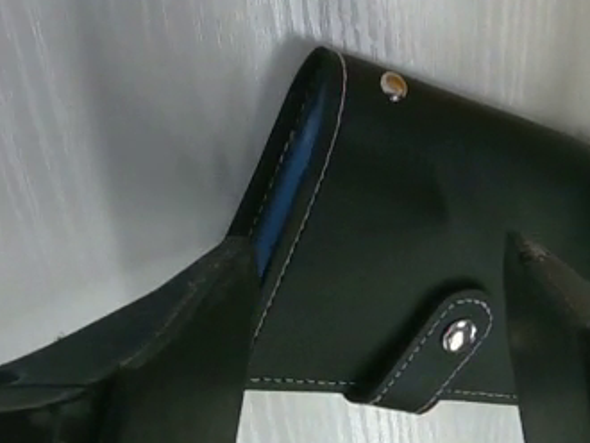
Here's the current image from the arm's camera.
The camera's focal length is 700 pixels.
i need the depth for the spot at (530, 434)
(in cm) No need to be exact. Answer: 12
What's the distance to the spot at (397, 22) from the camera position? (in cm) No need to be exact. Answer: 15
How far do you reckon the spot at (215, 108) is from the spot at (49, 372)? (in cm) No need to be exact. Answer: 8
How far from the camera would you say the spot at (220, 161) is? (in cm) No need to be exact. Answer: 15
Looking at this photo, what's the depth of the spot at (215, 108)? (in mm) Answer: 148
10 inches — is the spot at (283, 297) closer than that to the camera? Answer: yes
